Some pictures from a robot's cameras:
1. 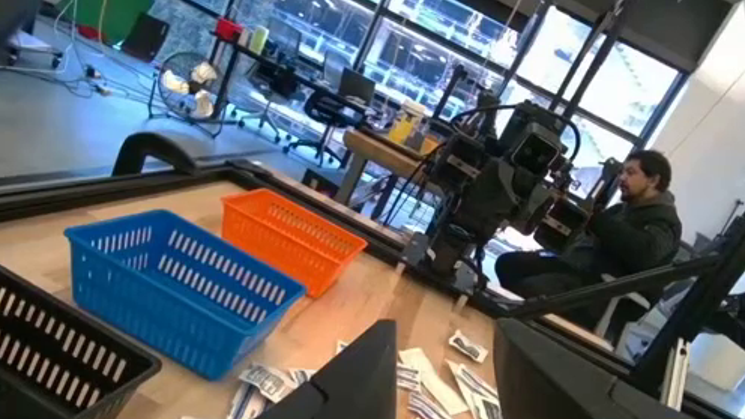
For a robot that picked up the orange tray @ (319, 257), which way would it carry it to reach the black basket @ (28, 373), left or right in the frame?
Left
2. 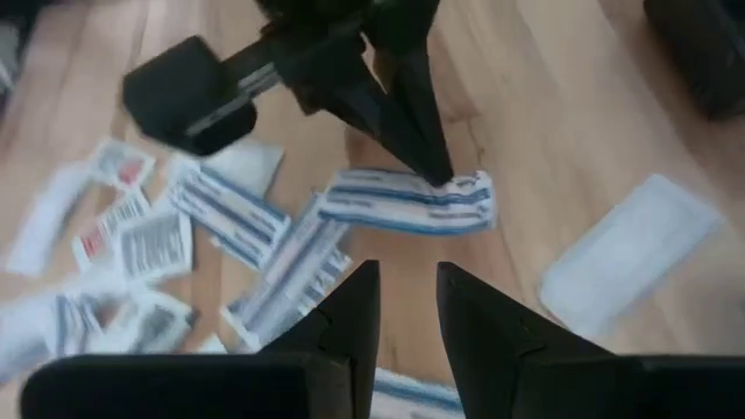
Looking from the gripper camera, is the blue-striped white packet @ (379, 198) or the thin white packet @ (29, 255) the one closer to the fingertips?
The blue-striped white packet
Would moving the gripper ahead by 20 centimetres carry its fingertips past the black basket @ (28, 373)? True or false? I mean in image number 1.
True
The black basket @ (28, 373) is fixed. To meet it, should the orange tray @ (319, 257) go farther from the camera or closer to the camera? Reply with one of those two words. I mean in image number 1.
Closer
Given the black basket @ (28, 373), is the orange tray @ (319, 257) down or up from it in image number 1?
Up
